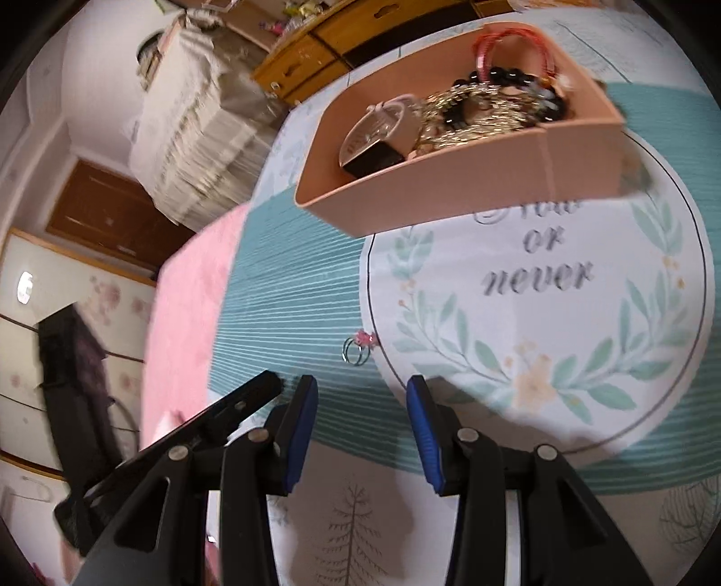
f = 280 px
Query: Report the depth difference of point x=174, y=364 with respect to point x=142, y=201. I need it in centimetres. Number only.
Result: -139.3
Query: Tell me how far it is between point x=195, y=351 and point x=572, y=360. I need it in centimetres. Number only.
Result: 84.9
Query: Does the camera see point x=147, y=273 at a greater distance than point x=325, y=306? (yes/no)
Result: Yes.
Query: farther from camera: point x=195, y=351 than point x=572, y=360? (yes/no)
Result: Yes.
